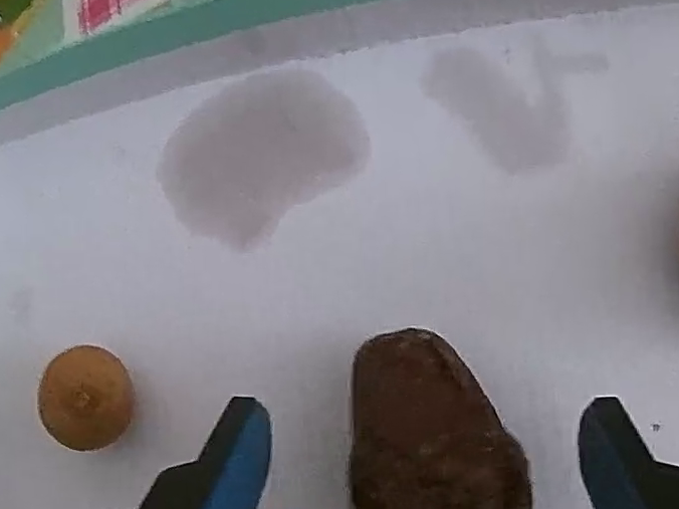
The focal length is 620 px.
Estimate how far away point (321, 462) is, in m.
0.138
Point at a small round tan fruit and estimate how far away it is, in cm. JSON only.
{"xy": [87, 398], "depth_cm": 12.6}
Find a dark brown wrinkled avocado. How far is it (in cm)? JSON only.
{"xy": [436, 476], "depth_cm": 10.7}
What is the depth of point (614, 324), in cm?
13.9
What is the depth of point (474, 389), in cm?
12.4
